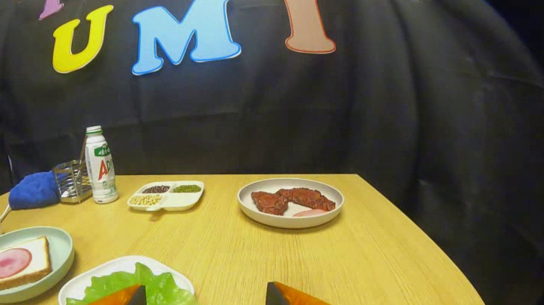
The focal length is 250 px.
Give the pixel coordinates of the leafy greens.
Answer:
[165,302]

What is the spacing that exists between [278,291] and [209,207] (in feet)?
1.187

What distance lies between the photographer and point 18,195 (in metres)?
0.366

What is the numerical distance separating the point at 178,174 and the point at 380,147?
0.636 meters

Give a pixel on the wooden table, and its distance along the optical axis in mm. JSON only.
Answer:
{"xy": [384, 264], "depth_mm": 263}

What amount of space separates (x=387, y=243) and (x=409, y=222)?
0.110 metres

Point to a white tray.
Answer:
[80, 284]

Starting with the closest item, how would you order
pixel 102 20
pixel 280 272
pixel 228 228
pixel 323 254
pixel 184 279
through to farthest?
pixel 184 279, pixel 280 272, pixel 323 254, pixel 228 228, pixel 102 20

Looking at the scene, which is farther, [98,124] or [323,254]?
[98,124]

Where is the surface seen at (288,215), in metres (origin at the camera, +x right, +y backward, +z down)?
(0.031, -0.411, 0.121)

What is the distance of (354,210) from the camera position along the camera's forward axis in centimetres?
45.2

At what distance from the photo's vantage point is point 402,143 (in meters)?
0.715

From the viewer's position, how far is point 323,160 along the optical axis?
761 millimetres

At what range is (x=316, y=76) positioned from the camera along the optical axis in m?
0.711

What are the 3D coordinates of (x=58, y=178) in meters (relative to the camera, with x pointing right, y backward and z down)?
(-0.518, -0.443, 0.052)

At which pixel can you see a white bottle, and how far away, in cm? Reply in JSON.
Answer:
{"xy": [101, 164], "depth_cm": 46.3}

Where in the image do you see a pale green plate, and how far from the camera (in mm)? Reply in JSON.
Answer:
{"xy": [51, 241], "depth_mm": 238}

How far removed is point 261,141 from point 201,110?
0.205m

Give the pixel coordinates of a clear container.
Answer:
[72, 180]

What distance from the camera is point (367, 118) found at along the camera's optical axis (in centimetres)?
72.3

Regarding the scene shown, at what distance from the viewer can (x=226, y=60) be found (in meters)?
0.681

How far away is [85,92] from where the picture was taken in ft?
2.205

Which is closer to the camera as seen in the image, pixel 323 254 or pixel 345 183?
pixel 323 254
